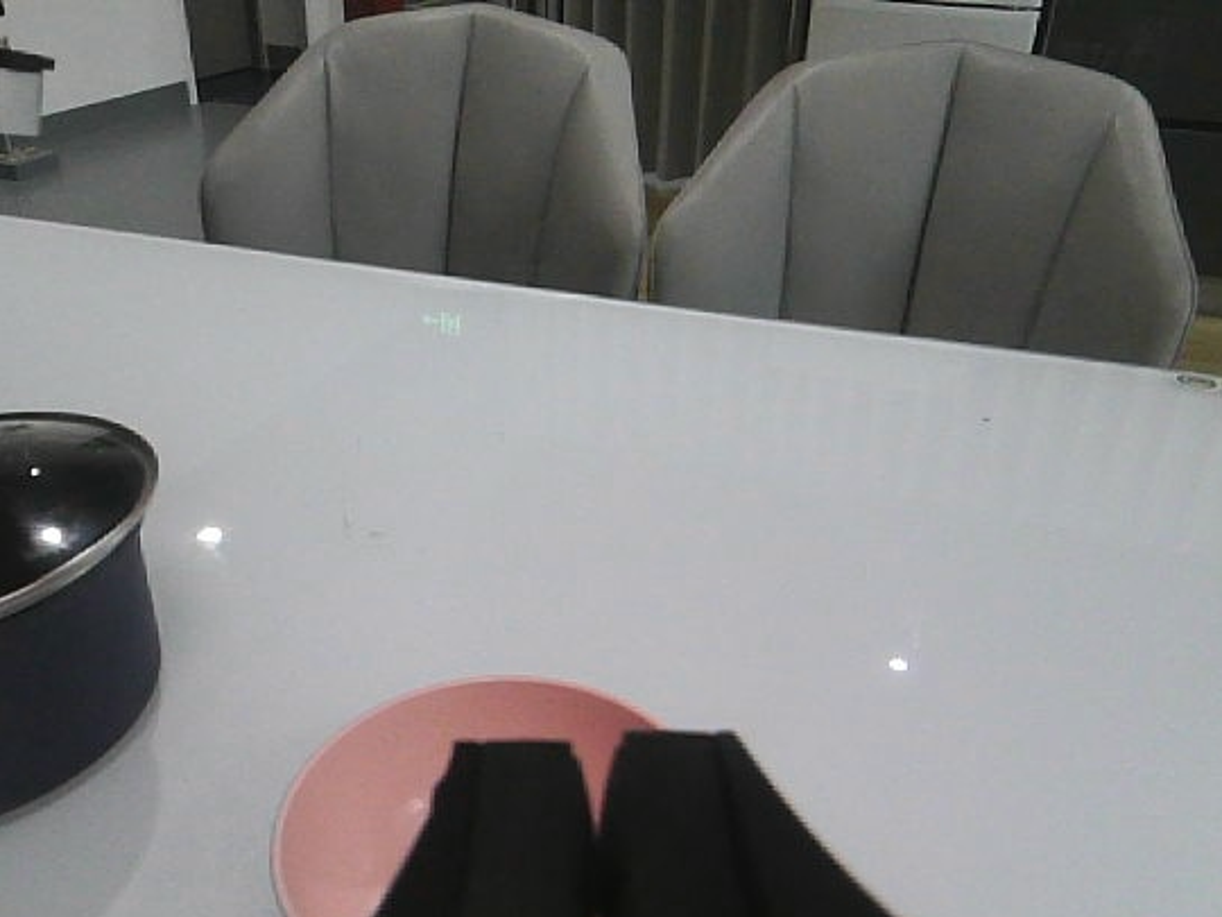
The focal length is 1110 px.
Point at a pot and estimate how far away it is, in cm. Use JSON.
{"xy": [5, 635], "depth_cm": 38.1}
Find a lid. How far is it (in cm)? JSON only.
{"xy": [62, 487], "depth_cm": 43.2}
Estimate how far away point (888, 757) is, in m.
0.460
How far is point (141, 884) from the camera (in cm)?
39.3
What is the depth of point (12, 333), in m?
0.827
